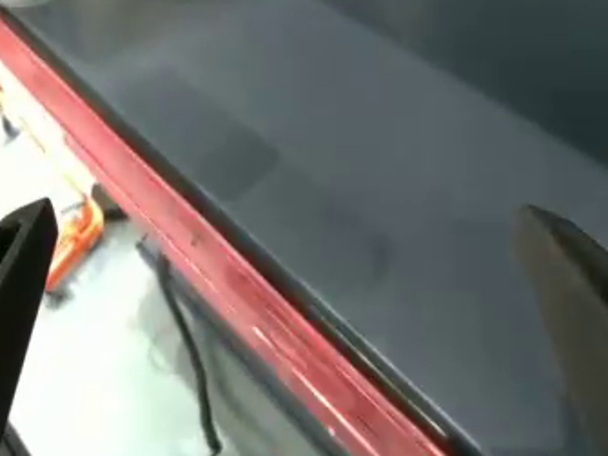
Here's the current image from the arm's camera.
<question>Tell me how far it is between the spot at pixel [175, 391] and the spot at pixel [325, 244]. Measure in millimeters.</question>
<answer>1125 mm</answer>
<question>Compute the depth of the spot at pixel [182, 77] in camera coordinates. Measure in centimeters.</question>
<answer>35.3 cm</answer>
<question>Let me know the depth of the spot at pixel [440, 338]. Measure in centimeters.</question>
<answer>26.0 cm</answer>
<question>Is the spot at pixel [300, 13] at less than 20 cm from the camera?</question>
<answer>no</answer>
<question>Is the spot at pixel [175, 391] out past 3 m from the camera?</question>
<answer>no</answer>
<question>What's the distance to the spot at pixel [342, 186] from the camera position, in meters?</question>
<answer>0.302 m</answer>
